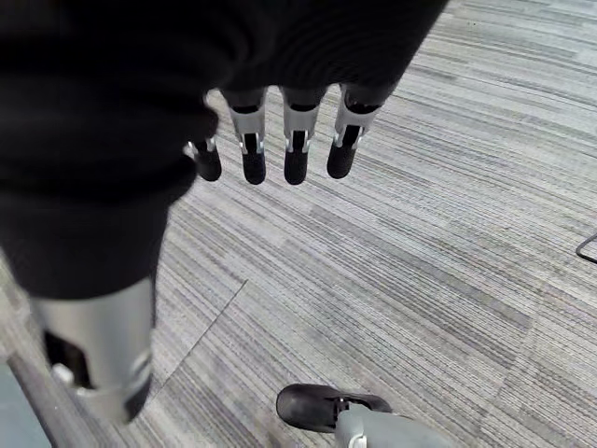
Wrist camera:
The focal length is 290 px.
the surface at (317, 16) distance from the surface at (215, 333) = 58 centimeters
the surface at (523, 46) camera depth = 70 centimeters
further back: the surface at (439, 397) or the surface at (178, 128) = the surface at (439, 397)
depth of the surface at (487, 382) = 44 centimeters
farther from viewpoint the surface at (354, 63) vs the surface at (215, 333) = the surface at (215, 333)
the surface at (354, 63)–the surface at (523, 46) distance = 93 centimeters
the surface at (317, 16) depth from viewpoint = 6 centimeters
